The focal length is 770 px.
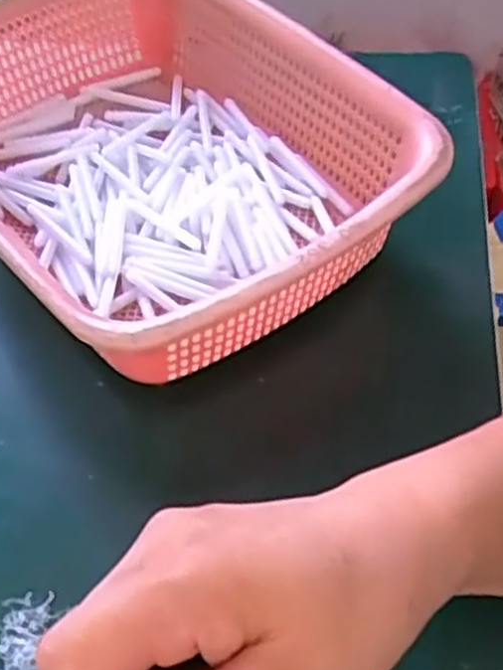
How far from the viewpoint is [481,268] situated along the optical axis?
0.44 metres

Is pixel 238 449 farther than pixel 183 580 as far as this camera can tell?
Yes

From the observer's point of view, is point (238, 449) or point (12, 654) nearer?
point (12, 654)

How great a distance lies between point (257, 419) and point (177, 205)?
0.14 metres

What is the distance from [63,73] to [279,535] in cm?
40.1

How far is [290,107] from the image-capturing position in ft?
1.54

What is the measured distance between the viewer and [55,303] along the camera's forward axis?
0.33 meters

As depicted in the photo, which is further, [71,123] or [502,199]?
[502,199]

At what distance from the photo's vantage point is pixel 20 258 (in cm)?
34.2

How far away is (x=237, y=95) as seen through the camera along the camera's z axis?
500mm

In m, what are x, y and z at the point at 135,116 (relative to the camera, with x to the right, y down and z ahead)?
(-0.075, -0.139, 0.500)

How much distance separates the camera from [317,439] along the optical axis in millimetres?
402

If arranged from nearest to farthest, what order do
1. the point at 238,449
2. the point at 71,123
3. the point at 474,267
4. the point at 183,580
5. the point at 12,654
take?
1. the point at 183,580
2. the point at 12,654
3. the point at 238,449
4. the point at 474,267
5. the point at 71,123

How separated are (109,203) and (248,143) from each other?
94 millimetres

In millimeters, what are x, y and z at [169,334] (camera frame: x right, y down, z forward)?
(-34, 0, 317)

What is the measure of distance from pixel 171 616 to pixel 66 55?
0.42 meters

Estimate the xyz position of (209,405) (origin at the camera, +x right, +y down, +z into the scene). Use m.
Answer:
(-0.022, 0.036, 0.395)

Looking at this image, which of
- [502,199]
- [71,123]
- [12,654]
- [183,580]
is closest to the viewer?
[183,580]

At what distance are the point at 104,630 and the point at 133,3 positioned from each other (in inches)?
17.05

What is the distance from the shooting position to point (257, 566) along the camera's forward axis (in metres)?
0.20

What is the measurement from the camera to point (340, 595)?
204 millimetres

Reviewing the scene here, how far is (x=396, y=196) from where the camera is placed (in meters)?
0.36
